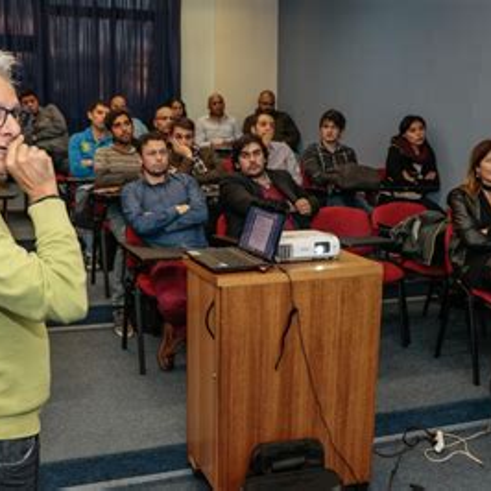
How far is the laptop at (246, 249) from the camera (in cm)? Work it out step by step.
Edges: (206, 269), (284, 216)
Actual span: about 29.4 cm
Span in the image = sqrt((284 - 206)^2 + (269 - 216)^2) = 94 px
Focal length: about 690 px
Distance = focal length * actual span / span in the image = 690 * 29.4 / 94 = 215.8 cm
